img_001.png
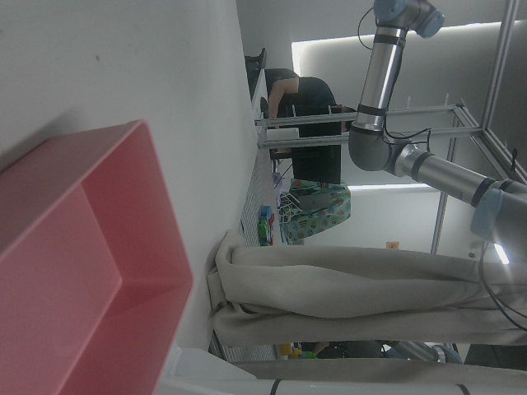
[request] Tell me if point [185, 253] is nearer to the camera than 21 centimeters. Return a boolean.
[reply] false
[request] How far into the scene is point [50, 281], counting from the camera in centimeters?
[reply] roughly 38.7 centimeters
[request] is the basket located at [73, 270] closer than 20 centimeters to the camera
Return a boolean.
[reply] false
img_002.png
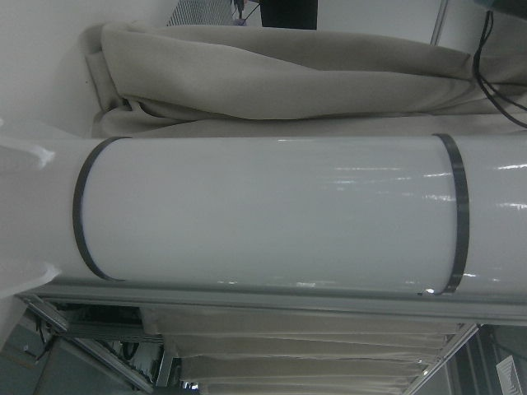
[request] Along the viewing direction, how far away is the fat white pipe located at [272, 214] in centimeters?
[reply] roughly 25.7 centimeters
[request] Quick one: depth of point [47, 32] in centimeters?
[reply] roughly 52.0 centimeters
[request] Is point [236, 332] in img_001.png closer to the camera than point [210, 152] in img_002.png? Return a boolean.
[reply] false
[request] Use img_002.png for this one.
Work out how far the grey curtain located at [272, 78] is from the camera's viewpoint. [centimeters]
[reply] roughly 60.3 centimeters
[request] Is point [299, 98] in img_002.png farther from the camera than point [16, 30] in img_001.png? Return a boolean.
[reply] true
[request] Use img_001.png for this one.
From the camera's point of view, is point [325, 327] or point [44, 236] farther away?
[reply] point [325, 327]
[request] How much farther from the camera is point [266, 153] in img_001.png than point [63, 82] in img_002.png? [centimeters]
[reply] 137.1 centimeters
